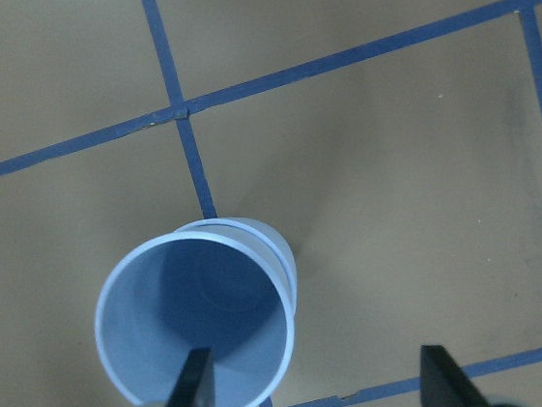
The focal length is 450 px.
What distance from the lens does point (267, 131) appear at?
313 millimetres

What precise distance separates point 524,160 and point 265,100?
0.180 metres

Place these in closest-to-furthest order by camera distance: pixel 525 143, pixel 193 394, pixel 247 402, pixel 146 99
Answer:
pixel 193 394
pixel 247 402
pixel 525 143
pixel 146 99

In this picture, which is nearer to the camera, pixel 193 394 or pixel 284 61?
pixel 193 394

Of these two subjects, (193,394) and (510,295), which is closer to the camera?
(193,394)

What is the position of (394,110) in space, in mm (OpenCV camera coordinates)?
(84, -63, 301)

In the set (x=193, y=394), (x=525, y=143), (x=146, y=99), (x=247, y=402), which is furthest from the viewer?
(x=146, y=99)

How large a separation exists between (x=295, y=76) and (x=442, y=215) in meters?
0.139

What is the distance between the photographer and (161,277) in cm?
27.5

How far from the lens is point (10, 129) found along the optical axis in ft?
1.105

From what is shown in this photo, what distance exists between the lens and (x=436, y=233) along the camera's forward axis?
0.306 meters

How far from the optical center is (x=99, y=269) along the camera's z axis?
0.341m

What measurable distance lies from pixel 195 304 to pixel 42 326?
0.136 m

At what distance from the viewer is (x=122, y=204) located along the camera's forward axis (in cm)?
33.3

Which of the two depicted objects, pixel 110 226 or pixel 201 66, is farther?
pixel 110 226

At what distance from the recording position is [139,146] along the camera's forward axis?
0.326 meters

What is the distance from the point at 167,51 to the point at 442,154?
8.02 inches

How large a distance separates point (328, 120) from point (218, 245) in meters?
0.118

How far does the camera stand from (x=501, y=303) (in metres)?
0.306

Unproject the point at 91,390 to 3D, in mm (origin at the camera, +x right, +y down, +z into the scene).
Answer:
(-140, 145, 353)

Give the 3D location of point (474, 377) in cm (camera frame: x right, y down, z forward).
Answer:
(14.6, 12.4, 31.4)

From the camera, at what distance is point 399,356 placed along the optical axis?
1.046 ft
